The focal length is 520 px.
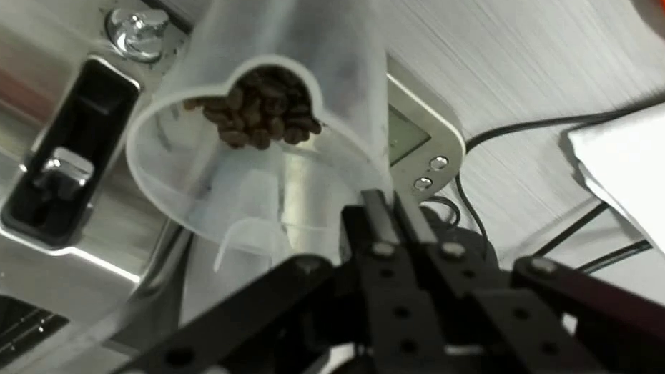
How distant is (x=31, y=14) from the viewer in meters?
0.22

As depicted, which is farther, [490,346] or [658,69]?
[658,69]

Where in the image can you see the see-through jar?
(287, 31)

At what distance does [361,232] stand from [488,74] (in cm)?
24.0

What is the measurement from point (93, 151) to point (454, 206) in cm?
31.4

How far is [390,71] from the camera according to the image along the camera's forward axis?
33.1 centimetres

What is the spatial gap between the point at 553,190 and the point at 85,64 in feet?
1.22

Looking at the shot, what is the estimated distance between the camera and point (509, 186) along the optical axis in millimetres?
444

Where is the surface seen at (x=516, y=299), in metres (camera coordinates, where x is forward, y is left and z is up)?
(0.106, -0.035, -0.022)

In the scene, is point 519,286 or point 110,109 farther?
point 110,109

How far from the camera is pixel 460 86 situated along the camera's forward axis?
0.36 m

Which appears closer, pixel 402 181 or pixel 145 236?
pixel 145 236

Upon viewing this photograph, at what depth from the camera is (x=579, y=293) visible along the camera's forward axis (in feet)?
0.38

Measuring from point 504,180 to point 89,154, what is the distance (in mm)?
327

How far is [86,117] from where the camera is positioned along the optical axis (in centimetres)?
23.3

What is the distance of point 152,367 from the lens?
89 millimetres

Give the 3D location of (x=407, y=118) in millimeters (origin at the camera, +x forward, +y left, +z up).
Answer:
(355, -50, 46)

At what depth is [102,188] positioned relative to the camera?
0.22 metres
